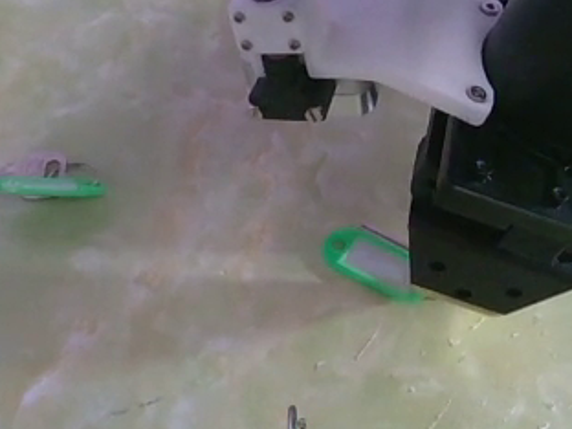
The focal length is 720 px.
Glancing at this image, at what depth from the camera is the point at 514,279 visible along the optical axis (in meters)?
0.230

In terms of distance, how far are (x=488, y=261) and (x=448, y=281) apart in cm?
2.4

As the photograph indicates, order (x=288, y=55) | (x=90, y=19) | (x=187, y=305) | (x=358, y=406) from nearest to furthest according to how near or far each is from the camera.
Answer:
(x=288, y=55) < (x=358, y=406) < (x=187, y=305) < (x=90, y=19)

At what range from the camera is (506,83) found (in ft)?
0.628

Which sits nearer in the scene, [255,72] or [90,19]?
[255,72]

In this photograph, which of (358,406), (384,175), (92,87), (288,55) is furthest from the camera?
(92,87)

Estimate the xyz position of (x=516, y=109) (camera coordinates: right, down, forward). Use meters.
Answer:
(0.061, -0.028, 0.193)

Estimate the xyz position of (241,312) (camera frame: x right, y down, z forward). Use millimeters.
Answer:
(-18, 39, 285)

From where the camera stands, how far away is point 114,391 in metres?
0.261

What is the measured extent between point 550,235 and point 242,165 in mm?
166

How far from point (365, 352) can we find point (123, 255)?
107mm

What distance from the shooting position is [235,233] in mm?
309

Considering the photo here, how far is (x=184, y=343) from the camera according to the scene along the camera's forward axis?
27.5 centimetres

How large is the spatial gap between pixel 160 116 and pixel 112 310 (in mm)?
108

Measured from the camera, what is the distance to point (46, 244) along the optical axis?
0.982 feet

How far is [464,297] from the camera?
0.830 feet

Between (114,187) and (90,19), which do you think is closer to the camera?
(114,187)

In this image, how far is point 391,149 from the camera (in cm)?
34.6

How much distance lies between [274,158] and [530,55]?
0.554 feet

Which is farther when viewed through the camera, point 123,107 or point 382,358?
point 123,107

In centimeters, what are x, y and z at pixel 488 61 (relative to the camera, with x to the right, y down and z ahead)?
(5.4, -4.1, 19.5)

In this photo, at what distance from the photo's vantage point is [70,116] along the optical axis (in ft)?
1.132

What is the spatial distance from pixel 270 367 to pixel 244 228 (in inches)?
2.62
